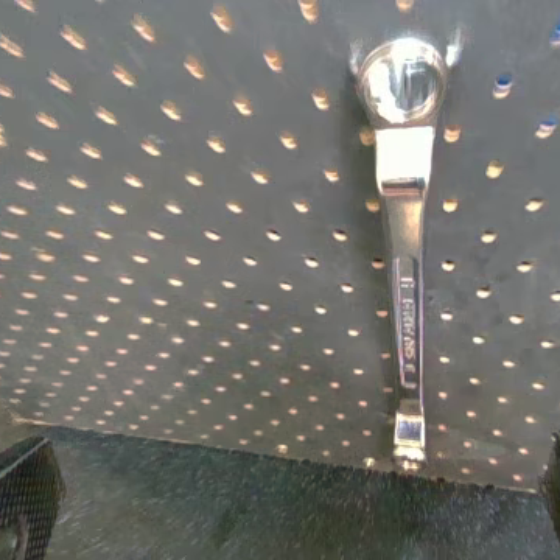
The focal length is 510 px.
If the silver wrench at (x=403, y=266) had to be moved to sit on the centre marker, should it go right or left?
left
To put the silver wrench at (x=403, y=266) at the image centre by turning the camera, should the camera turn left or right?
right
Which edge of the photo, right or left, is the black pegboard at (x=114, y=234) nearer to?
left
